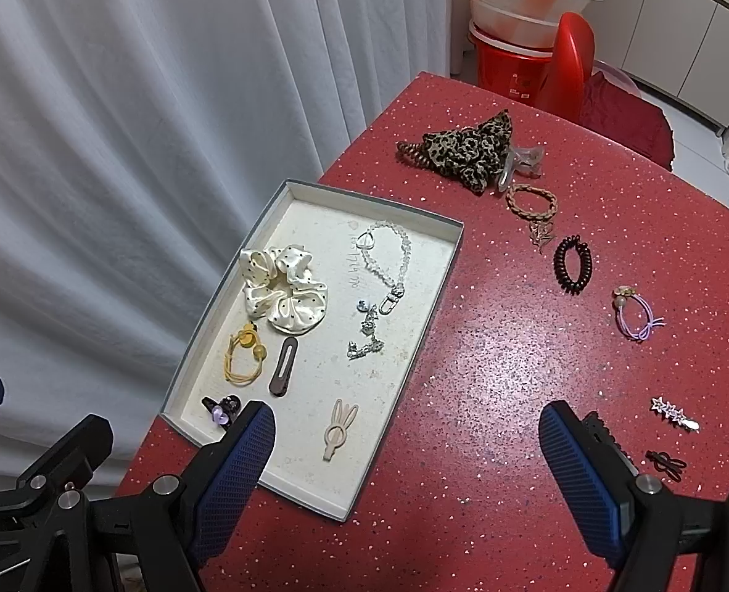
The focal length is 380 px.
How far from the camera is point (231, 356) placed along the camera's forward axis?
0.365 m

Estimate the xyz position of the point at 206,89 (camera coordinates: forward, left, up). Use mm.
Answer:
(456, 235, 296)

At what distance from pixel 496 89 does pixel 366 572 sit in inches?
52.15

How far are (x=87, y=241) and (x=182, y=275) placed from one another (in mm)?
190

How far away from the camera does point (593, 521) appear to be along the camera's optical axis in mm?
64

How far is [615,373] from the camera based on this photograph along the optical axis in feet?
0.982

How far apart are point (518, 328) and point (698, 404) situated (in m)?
0.223

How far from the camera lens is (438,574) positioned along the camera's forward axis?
25.7cm

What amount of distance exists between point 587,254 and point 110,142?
0.608 metres

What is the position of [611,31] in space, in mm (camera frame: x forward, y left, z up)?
(1034, -981, 1126)

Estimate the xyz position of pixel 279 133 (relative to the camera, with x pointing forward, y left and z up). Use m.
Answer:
(0.612, 0.154, 0.283)

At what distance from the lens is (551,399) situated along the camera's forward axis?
304mm

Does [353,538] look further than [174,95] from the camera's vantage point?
No

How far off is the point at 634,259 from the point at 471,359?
0.225 m

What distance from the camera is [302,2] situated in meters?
0.459

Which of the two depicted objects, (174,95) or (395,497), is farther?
(174,95)

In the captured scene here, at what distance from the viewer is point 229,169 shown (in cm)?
56.6

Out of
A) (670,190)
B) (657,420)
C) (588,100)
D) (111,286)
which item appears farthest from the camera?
(588,100)

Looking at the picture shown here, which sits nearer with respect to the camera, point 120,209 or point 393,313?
point 393,313

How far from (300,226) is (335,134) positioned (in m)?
0.398

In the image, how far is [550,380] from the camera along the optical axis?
0.311 m

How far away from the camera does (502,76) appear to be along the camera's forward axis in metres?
1.039

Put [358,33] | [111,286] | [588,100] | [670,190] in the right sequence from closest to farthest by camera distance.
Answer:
[670,190] < [111,286] < [358,33] < [588,100]
